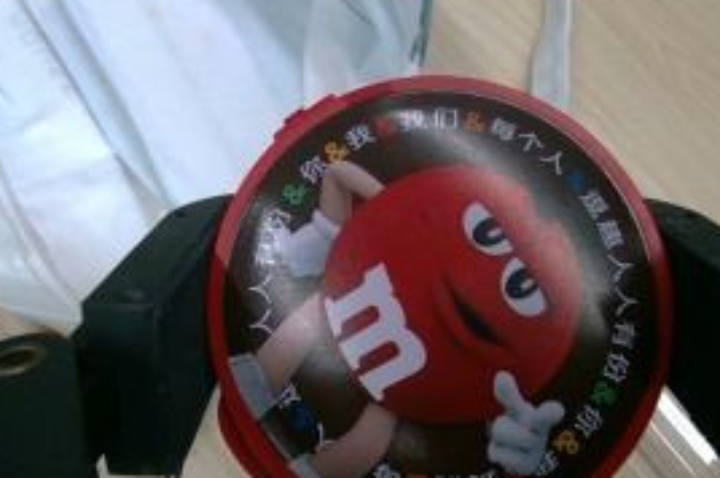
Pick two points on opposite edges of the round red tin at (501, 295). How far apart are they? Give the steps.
Real size ~ 6.2 cm
Edges: (210, 295), (670, 295)
Size in the image = 670 - 210 = 460 px
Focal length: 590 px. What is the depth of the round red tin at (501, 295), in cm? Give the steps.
Depth = focal length * real size / size in the image = 590 * 6.2 / 460 = 8.0 cm
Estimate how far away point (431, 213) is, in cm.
7.9
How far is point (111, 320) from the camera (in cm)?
6.4
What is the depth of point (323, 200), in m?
0.079
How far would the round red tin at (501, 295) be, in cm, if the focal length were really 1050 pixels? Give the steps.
Depth = focal length * real size / size in the image = 1050 * 6.2 / 460 = 14.2 cm
